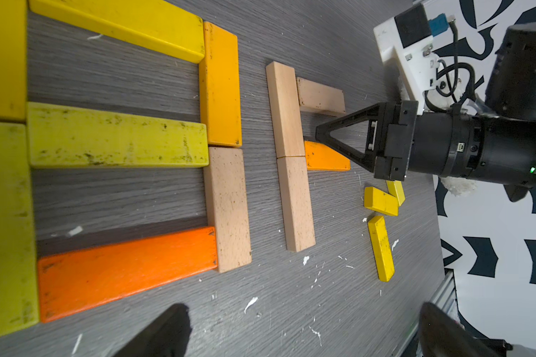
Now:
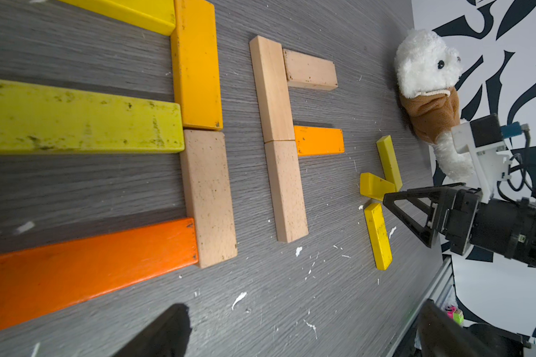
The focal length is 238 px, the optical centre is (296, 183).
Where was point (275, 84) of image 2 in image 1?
[288, 104]
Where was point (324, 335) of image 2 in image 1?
[328, 343]
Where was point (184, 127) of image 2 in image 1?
[209, 144]
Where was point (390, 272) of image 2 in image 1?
[393, 284]
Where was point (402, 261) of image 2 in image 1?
[404, 273]
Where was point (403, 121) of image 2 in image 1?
hidden
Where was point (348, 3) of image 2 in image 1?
[355, 27]
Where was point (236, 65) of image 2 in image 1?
[254, 87]
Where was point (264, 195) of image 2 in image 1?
[276, 206]
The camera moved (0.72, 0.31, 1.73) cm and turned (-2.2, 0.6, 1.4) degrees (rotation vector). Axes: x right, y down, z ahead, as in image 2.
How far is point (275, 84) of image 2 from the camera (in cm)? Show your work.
Same point in image 1: (288, 104)
Lens distortion: small, but non-square pixels can throw off triangulation
Depth ≈ 22.4 cm
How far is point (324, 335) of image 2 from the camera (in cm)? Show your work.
Same point in image 1: (328, 343)
Lens distortion: small, but non-square pixels can throw off triangulation
Depth ≈ 26.9 cm
